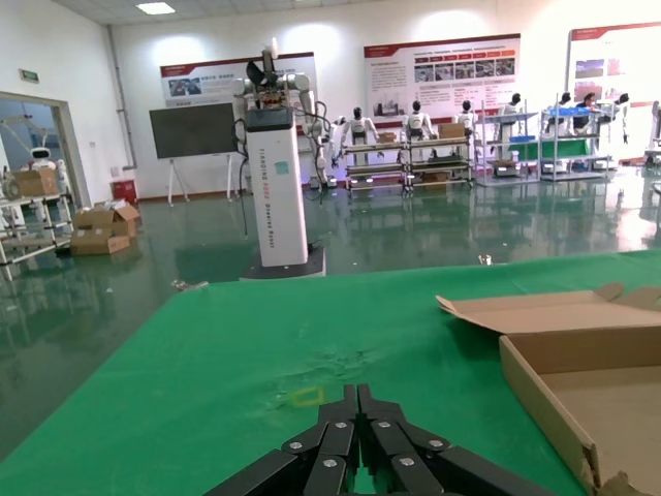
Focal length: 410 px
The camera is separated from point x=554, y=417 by 0.36 meters.
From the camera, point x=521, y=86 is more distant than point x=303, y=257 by 3.41 meters.
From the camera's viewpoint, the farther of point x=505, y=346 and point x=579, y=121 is point x=579, y=121.
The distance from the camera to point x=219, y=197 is 6.61 meters.
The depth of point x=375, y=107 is 6.61 meters.
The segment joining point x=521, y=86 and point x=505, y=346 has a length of 7.09 meters.
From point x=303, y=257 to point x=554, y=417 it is 2.64 meters.
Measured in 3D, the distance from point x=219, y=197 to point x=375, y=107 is 2.94 meters.
